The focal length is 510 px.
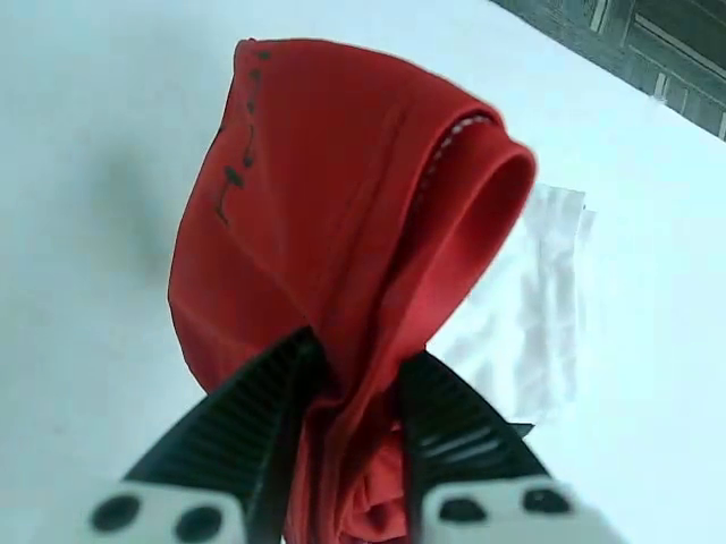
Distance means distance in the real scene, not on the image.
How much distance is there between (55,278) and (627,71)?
4.679 feet

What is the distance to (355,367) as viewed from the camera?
113 millimetres

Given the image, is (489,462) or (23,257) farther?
(23,257)

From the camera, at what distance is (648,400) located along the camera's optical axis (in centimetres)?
36.9

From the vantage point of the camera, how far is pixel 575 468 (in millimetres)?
345

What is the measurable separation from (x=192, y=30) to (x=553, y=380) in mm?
314

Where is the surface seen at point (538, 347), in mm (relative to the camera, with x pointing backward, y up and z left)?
(-344, -50, -110)

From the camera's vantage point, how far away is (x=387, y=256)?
106 mm

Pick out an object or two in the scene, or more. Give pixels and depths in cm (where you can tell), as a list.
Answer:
- bunched red shirt [330,217]
- folded white cloth [545,307]: 34.6 cm

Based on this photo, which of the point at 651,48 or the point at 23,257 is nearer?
the point at 23,257

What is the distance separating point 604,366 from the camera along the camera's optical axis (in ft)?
1.181

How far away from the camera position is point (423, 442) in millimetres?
91

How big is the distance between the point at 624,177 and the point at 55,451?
39.9 centimetres

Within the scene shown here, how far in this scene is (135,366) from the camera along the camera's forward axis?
27.1 cm

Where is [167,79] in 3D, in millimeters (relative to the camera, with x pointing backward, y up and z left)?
(-288, 108, 116)

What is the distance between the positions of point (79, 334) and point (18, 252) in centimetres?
5.1

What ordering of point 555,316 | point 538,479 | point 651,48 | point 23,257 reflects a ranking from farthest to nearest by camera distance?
1. point 651,48
2. point 555,316
3. point 23,257
4. point 538,479

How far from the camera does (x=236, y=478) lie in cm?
8.3
